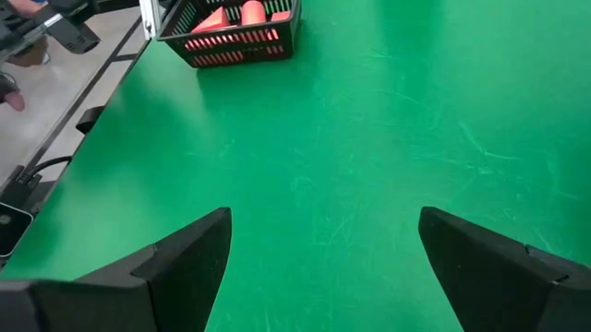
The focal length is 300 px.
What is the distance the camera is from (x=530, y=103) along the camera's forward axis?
229 millimetres

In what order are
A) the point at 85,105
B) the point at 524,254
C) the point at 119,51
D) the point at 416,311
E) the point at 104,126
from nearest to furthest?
the point at 524,254 < the point at 416,311 < the point at 104,126 < the point at 85,105 < the point at 119,51

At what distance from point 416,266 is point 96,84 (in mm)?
2614

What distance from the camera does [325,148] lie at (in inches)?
9.99

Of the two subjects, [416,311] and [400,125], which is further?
[400,125]

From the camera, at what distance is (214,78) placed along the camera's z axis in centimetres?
34.2

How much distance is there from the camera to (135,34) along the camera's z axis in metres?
2.449

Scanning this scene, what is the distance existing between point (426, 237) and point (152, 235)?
222mm

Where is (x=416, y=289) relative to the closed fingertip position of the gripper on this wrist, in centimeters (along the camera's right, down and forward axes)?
(6.2, 5.5, 7.1)

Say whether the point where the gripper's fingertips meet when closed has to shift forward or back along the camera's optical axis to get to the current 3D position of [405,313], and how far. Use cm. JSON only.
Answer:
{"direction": "forward", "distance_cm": 6.6}

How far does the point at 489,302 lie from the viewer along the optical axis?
7.3 centimetres

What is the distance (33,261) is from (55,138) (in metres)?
2.200

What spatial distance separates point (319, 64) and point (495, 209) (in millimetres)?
210

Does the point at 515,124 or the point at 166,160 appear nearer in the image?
the point at 515,124

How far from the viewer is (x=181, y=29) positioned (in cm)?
34.6

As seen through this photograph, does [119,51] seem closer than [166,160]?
No

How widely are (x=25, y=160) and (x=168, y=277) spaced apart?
250.7 cm

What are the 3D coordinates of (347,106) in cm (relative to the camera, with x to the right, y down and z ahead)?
(4.6, -5.6, 27.3)

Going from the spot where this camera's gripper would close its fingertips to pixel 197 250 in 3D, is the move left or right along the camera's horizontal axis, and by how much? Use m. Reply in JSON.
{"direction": "left", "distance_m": 0.036}

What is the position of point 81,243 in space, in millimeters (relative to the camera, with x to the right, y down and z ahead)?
(-190, 66, 261)

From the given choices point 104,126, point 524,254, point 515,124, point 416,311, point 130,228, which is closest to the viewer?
point 524,254

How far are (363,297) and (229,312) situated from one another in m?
0.089

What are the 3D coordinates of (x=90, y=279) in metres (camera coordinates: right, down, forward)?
(-0.039, 0.021, 0.056)

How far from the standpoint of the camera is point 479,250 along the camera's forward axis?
76mm

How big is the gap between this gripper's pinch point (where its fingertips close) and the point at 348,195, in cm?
11.9

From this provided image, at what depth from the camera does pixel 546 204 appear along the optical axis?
189 mm

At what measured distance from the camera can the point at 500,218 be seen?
0.191m
